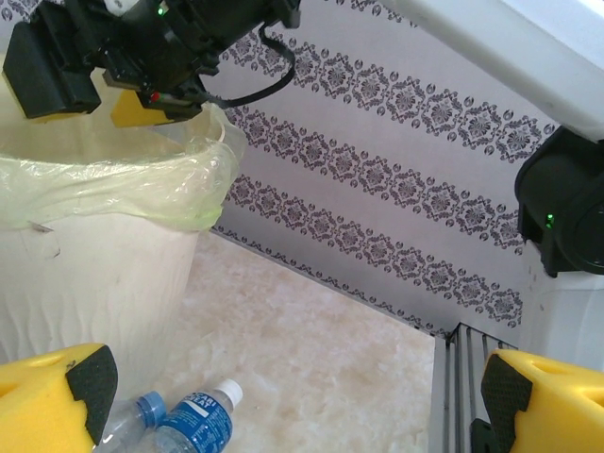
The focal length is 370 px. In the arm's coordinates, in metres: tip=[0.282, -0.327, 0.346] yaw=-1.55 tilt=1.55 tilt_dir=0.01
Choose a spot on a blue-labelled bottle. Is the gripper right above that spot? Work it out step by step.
Blue-labelled bottle: at (193, 425)
Spot straight below the gripper: below the picture
Offset right in the picture ≈ -0.029 m
Offset up in the picture ≈ 0.150 m
Picture right, in the arm's axes = (cos(yaw), sin(yaw)) = (cos(-1.55), sin(-1.55)) = (0.021, -1.000)
Picture up, in the arm's axes = (-sin(yaw), cos(yaw)) = (1.000, 0.021)
Move = offset right × picture right + offset up × picture up = -0.029 × (0.021, -1.000) + 0.150 × (1.000, 0.021) = (0.149, 0.032) m
Goal = tip + move = (0.282, -0.327) + (0.149, 0.032) = (0.431, -0.295) m
Length of the move = √(0.149² + 0.032²) = 0.152 m
Lined up (within 0.02 m)? 0.152 ≥ 0.02, so no
